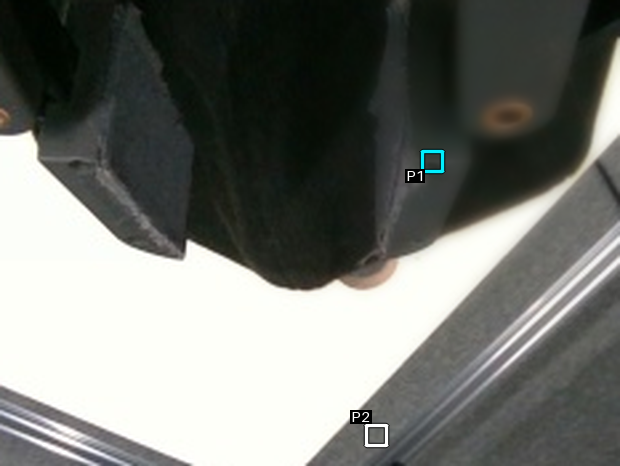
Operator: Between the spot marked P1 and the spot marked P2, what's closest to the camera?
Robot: the spot marked P1
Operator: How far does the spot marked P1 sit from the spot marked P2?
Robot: roughly 1456 millimeters
